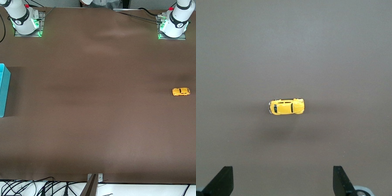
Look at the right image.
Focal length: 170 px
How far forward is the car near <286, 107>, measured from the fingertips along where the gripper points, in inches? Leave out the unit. 13.6
